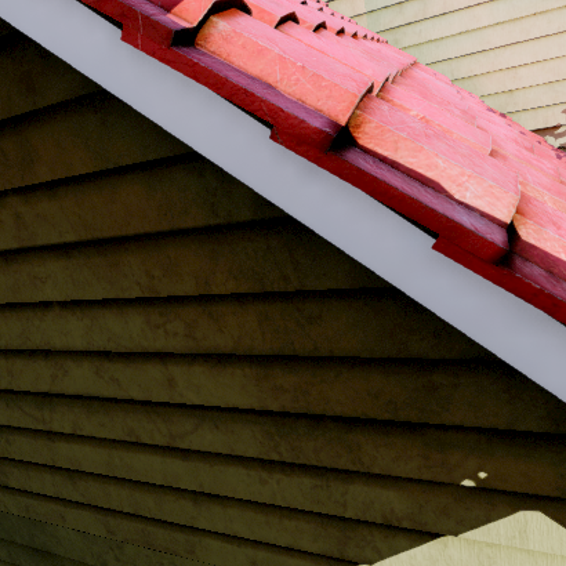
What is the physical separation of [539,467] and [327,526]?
2.82ft

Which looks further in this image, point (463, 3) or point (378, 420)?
point (463, 3)

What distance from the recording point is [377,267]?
103cm

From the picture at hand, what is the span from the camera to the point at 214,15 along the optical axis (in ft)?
3.34

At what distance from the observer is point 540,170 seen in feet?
6.46

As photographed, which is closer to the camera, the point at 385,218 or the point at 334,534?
the point at 385,218

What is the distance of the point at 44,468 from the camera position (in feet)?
8.08

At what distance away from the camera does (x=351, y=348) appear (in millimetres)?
1498

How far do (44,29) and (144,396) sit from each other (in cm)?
145

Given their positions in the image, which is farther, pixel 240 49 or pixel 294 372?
pixel 294 372

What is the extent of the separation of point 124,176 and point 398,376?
1.13 meters

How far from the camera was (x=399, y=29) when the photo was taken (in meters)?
5.26

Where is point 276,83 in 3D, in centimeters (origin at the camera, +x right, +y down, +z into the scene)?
(-2, -46, 98)

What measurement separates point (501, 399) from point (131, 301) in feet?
4.29

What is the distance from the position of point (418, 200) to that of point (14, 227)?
159cm

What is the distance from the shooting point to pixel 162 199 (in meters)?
1.45

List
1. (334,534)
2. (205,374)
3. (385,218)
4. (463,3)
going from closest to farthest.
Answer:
(385,218) < (205,374) < (334,534) < (463,3)

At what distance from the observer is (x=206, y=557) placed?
90.7 inches

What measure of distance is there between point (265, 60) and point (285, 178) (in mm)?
289

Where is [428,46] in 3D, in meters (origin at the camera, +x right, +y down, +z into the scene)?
(1.72, -2.85, 5.27)

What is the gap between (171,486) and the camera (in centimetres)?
216

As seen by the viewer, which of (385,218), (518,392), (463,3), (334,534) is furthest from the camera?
(463,3)

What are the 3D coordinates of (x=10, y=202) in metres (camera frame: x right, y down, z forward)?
(-1.11, -0.33, 1.67)
